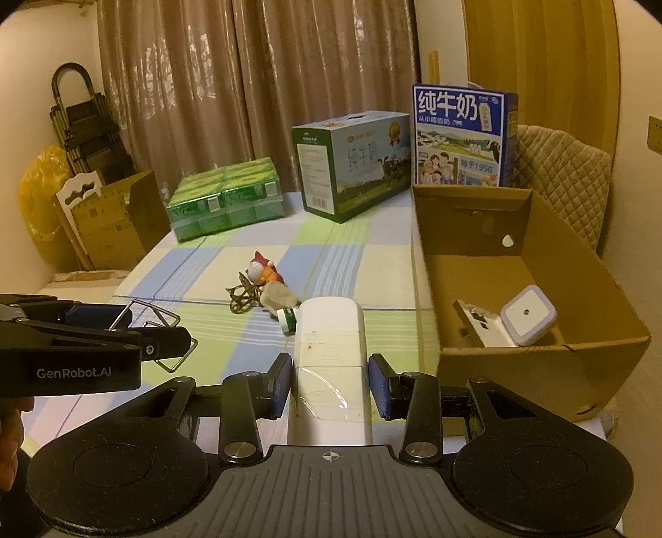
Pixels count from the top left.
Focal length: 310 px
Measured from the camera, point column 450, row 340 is fourteen inches away.
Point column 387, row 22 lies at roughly forty-two inches from the camera.
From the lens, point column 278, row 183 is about twenty-six inches away.
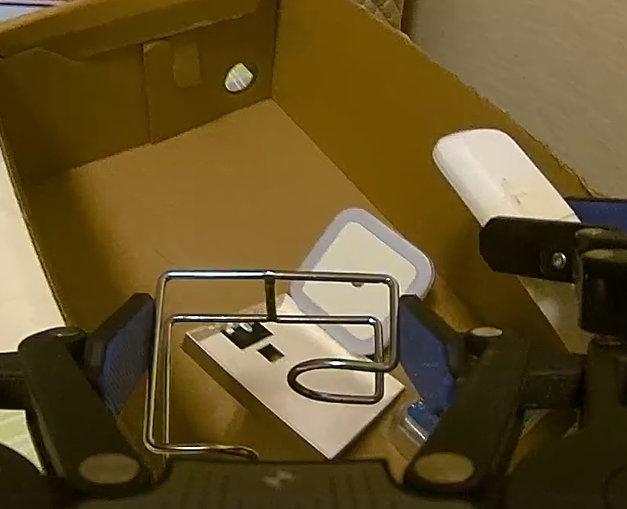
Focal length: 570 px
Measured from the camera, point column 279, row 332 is twelve inches away.
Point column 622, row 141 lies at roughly twenty-seven inches from the camera.
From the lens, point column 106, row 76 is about thirteen inches away.
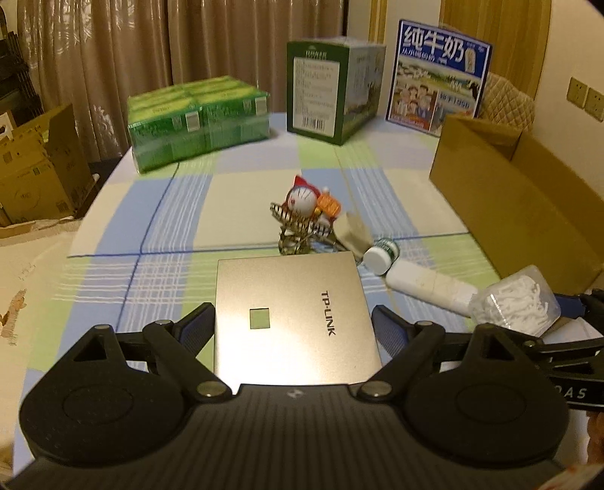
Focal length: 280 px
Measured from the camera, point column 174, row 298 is eleven inches away.
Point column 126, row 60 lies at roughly forty-one inches from the camera.
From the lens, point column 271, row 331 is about five inches away.
